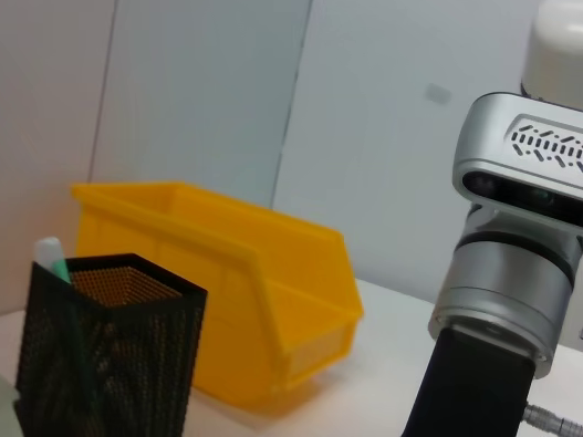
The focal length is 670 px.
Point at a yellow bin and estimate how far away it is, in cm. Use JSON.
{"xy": [249, 359], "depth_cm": 47.4}
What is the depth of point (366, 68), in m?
0.937
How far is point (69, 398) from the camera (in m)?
0.350
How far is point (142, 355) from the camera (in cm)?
35.8
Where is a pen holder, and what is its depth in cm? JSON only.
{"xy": [112, 336], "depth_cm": 33.7}
